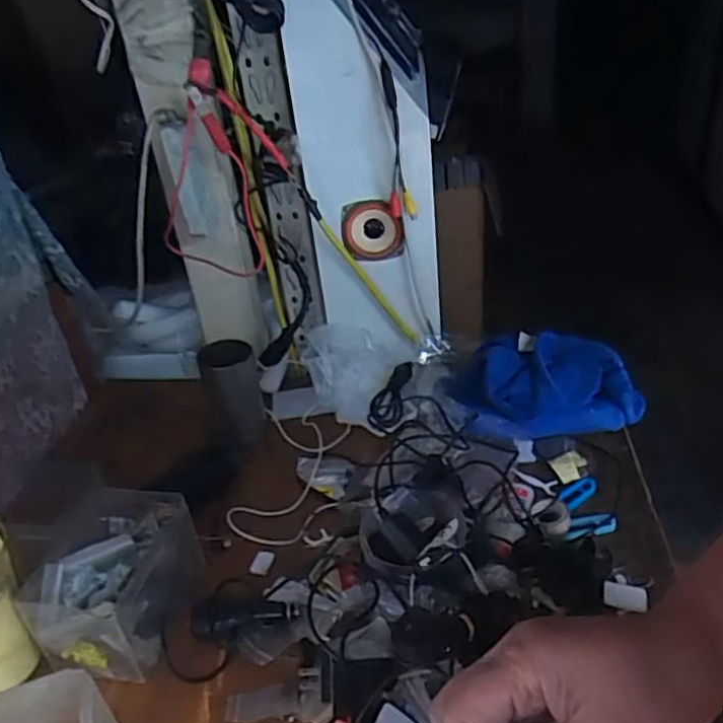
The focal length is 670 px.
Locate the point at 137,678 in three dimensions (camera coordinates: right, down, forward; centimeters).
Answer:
(-18.8, 26.8, 56.1)

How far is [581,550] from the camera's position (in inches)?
24.12

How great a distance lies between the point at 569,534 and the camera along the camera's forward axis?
629 millimetres

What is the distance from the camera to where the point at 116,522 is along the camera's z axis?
0.652 metres

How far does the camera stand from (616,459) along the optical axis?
72.1 cm

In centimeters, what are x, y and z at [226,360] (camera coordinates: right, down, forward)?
(-15.4, 0.0, 78.6)

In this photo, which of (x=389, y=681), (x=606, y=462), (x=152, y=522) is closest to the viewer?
(x=389, y=681)

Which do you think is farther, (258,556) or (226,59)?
(226,59)

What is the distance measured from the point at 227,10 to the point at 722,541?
66.7 centimetres

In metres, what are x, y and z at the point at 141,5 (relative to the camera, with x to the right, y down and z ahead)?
(-0.226, -0.367, 0.737)

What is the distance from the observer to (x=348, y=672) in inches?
19.38

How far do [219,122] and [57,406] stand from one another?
0.412 meters

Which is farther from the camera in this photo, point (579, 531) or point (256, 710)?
point (579, 531)

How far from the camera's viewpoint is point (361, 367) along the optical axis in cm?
86.1

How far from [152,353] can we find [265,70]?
17.28 inches

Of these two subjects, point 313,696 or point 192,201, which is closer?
point 313,696

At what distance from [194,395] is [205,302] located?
0.130 meters

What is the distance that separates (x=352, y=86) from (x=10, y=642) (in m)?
0.711

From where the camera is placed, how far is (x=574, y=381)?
759 mm

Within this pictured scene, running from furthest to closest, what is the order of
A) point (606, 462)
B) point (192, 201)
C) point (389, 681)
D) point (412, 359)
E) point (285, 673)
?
point (412, 359), point (192, 201), point (606, 462), point (285, 673), point (389, 681)

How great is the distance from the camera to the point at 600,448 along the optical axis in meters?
0.740

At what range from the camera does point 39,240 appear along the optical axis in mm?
864

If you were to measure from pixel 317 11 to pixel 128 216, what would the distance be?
590 mm
